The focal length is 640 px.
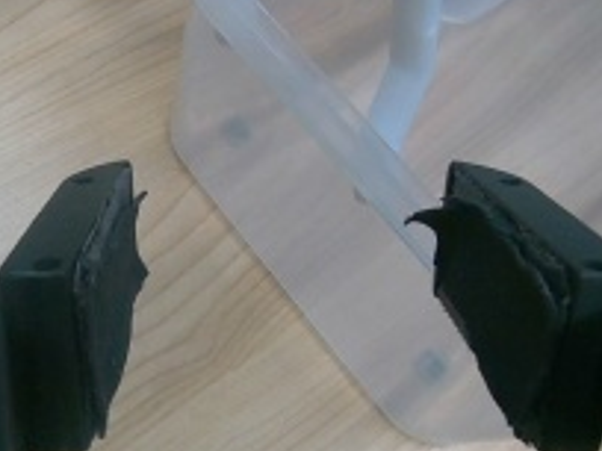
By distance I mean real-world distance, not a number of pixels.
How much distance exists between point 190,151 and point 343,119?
102 millimetres

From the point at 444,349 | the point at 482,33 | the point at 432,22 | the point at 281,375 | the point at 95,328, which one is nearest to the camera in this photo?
the point at 95,328

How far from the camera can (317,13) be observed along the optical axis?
11.88 inches

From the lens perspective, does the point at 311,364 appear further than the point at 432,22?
Yes

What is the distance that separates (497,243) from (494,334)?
0.044ft

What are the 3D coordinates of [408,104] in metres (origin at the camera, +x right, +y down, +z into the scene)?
(0.025, -0.029, 0.154)

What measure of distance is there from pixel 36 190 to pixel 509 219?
0.187 meters

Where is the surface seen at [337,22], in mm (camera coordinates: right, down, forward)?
(17, -96, 304)

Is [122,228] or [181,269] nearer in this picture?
[122,228]

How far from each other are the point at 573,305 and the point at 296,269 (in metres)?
0.172

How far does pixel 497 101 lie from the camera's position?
0.312 m

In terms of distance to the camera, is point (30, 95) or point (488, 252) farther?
point (30, 95)

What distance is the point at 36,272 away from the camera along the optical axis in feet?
0.244

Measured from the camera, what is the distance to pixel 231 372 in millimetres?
227

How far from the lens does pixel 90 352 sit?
7.7 cm

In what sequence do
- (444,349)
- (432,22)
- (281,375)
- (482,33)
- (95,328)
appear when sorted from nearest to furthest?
(95,328) → (432,22) → (281,375) → (444,349) → (482,33)

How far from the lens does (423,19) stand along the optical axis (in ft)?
0.458

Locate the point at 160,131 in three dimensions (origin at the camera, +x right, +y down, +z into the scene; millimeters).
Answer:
(-57, -38, 255)

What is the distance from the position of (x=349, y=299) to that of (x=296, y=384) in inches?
1.56

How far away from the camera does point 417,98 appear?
0.154 m

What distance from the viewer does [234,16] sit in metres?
0.163

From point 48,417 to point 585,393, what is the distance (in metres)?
0.068

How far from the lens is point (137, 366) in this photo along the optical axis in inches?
8.59
